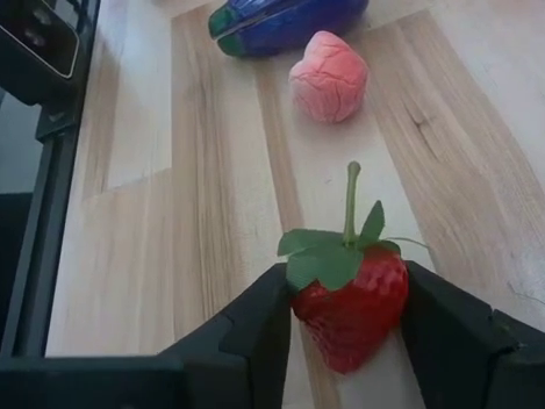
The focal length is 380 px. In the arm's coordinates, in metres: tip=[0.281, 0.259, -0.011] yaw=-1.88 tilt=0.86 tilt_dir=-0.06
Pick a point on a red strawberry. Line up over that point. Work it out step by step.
Red strawberry: at (350, 299)
Where the gripper would land: (345, 275)
Offset right in the picture: about 0.004 m
Offset up in the picture: about -0.011 m
Picture right, in the arm's axes = (cos(yaw), sin(yaw)) = (cos(-1.88), sin(-1.88)) = (-0.304, -0.953)
Picture up, in the arm's axes = (-sin(yaw), cos(yaw)) = (0.953, -0.304)
Move = offset right * picture right + offset up * picture up = 0.004 * (-0.304, -0.953) + (-0.011) * (0.953, -0.304) = (-0.012, 0.000) m
Goal = tip + move = (0.281, 0.259) + (-0.012, 0.000) = (0.269, 0.259) m
Length of the move = sqrt((-0.012)^2 + 0.000^2) = 0.012 m
Lined up already (within 0.02 m)? 0.012 < 0.02, so yes
